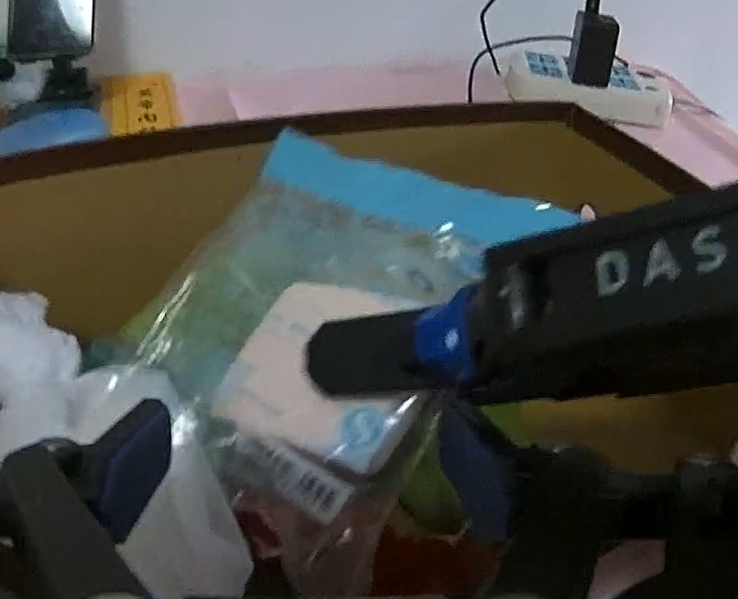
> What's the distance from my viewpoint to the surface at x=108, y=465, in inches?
Roughly 4.1 inches
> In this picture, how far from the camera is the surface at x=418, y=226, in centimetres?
Roughly 18.5 centimetres
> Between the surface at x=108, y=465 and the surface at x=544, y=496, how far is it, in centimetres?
Roughly 6.7 centimetres
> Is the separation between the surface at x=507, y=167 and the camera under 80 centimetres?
Yes
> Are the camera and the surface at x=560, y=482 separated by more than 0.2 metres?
No
